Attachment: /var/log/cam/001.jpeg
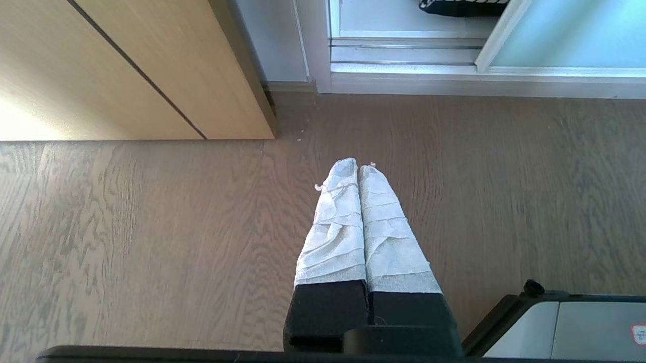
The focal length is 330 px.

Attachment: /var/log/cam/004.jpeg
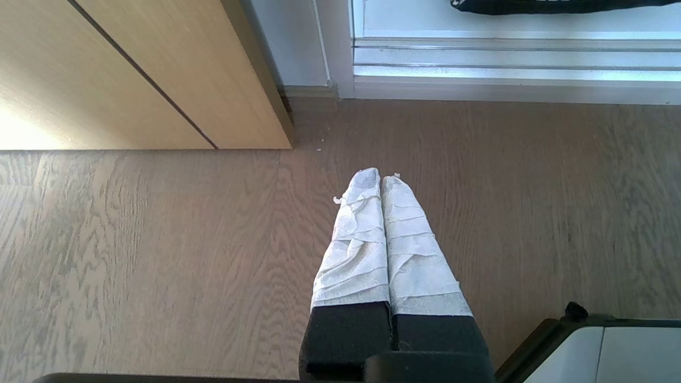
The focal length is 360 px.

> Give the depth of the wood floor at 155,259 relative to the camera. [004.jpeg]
about 68.2 cm
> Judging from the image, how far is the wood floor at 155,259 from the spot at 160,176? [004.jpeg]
about 16.8 cm
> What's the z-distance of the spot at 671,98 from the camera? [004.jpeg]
about 71.0 cm
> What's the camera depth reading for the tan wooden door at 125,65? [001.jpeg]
about 46.7 cm
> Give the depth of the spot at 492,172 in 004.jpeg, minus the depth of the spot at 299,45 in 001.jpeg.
10.5 cm
